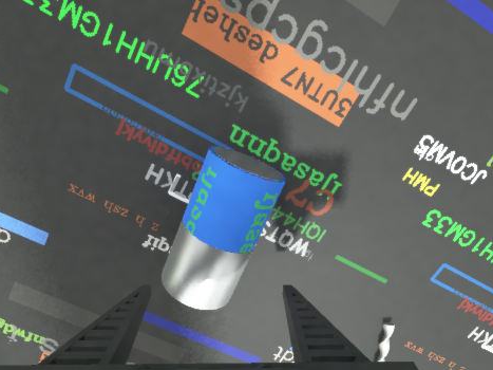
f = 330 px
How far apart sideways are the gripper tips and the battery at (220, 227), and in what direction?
3 mm right
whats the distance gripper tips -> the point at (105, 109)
92 mm
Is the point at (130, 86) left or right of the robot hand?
left
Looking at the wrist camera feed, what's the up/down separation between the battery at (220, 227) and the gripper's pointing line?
37 mm up
